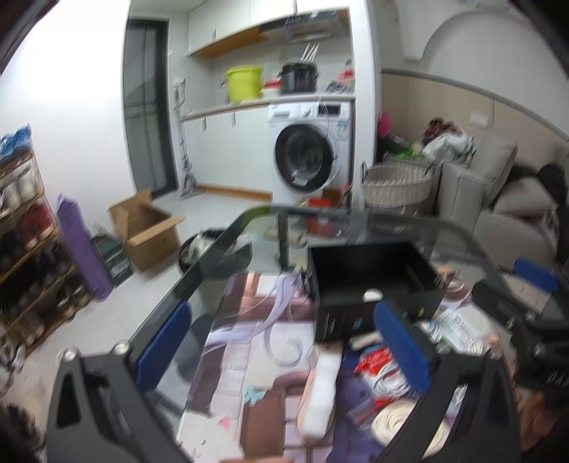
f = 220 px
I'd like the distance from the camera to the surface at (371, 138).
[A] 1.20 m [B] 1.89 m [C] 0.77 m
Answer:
[A] 1.20 m
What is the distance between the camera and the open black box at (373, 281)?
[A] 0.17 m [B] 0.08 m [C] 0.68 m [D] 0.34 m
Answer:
[D] 0.34 m
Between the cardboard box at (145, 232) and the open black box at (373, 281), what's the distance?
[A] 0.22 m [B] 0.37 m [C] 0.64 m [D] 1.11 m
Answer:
[D] 1.11 m
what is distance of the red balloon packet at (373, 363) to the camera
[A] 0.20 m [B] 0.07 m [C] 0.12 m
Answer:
[A] 0.20 m
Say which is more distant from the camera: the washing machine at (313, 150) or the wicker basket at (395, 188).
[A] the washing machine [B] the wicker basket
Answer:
[A] the washing machine
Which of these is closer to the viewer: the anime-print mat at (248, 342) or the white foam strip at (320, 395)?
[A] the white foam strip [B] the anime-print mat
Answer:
[A] the white foam strip
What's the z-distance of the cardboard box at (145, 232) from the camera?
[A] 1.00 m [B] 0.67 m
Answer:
[A] 1.00 m
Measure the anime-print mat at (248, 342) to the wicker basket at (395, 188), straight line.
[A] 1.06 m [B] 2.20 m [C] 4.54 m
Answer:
[A] 1.06 m
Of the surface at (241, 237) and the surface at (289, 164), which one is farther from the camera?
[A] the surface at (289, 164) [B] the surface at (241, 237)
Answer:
[A] the surface at (289, 164)
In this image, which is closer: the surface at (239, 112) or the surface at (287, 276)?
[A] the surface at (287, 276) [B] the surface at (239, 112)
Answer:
[A] the surface at (287, 276)
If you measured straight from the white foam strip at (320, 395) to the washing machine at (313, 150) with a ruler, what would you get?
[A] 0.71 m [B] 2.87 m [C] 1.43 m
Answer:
[C] 1.43 m
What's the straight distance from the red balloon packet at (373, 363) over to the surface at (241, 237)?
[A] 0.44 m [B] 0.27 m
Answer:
[A] 0.44 m
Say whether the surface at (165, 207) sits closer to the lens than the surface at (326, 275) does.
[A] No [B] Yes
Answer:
[A] No
